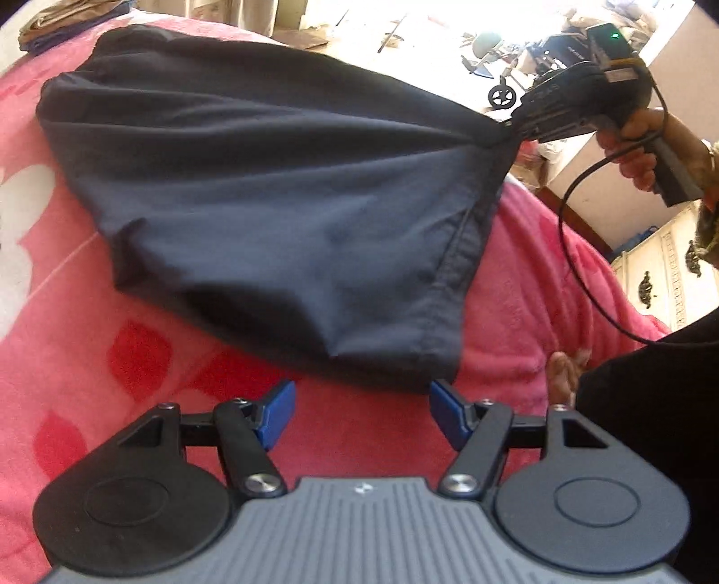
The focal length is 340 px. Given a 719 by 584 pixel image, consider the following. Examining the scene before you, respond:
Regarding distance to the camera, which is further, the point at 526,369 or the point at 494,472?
the point at 526,369

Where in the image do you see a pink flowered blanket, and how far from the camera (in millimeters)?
(90,314), 167 millimeters

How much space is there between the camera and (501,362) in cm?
22.5

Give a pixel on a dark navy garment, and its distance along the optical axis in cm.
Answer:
[269, 189], 21.2 cm

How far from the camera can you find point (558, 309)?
25.7 centimetres

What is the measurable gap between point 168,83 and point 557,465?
371 mm

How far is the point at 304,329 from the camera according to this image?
0.579 ft

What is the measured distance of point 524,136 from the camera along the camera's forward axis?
0.845ft

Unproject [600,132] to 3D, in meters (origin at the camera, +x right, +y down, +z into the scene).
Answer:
(0.210, -0.157, 0.214)

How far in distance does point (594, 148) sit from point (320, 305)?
112.9 cm

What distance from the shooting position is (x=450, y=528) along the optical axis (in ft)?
0.159

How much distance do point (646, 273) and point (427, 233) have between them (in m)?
0.965

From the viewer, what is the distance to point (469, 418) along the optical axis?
0.106 meters

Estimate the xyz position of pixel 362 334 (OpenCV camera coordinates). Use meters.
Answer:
(0.002, 0.012, 0.187)

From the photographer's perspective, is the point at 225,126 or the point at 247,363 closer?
the point at 247,363

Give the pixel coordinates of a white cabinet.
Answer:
[661,279]

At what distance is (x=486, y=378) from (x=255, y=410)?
0.164 m

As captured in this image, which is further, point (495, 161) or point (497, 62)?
point (497, 62)

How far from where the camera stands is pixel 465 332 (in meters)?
0.228

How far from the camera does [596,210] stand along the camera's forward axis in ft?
3.263
